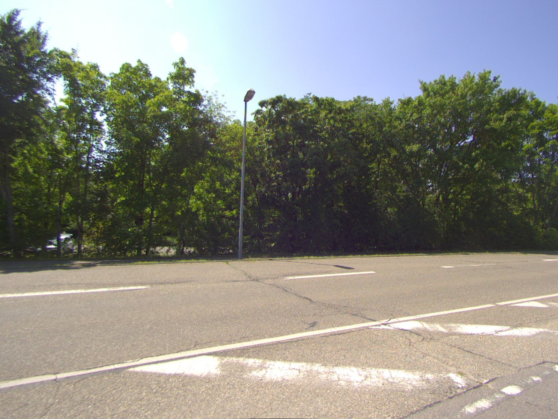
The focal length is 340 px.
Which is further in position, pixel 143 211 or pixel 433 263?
pixel 143 211

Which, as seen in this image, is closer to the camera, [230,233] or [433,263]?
[433,263]

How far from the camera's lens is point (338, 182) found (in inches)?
827

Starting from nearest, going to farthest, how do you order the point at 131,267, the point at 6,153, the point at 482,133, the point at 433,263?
the point at 131,267 < the point at 433,263 < the point at 6,153 < the point at 482,133

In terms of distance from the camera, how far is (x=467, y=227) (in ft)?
81.5

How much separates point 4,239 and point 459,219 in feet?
89.0

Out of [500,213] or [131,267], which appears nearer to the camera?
[131,267]

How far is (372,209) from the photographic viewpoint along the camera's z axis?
2078cm

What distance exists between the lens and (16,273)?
25.5 ft

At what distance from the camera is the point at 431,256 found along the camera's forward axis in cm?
1301

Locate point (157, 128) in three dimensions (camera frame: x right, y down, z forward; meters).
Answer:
(-6.42, -4.12, 18.18)

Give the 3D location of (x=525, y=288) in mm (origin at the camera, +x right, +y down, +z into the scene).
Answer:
(5221, 1600, 7293)

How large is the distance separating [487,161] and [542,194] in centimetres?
1319

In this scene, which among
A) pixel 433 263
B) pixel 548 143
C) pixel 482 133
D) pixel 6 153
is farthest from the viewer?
pixel 548 143

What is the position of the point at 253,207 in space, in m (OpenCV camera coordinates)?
(-1.46, -0.08, 19.42)

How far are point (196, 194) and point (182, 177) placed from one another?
112 inches

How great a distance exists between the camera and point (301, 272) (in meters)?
8.69

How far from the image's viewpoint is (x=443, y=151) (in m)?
19.6

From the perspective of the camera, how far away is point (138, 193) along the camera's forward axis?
17058 millimetres

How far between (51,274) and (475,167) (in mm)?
19440

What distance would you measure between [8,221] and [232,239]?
1069 cm

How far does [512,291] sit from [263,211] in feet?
47.0

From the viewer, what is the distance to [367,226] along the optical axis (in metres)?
20.5
